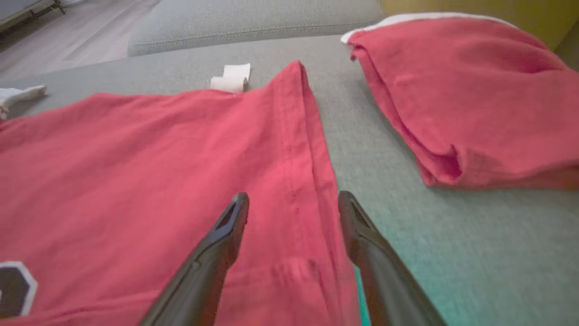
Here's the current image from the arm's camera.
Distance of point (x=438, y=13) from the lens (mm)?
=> It's 165 mm away.
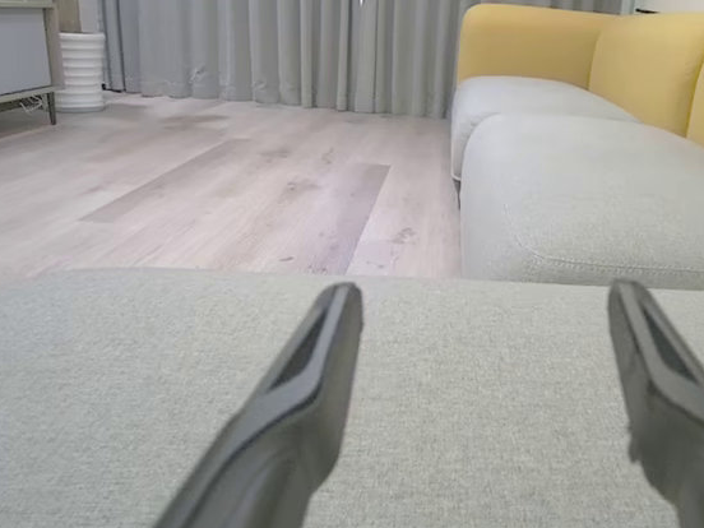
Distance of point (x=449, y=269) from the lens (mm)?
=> It's 1486 mm away.
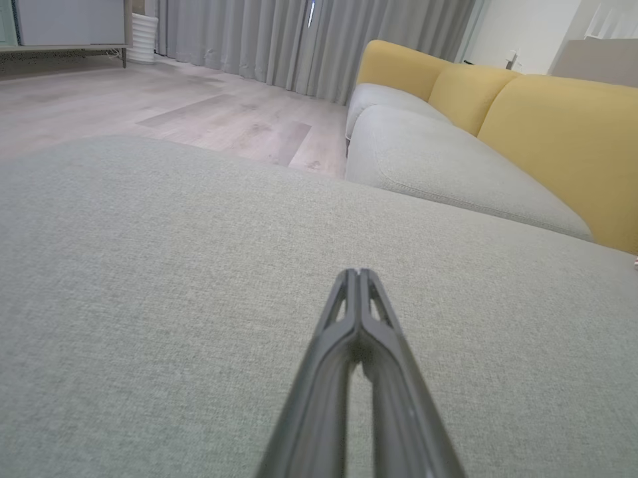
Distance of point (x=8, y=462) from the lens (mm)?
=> It's 131 mm away.
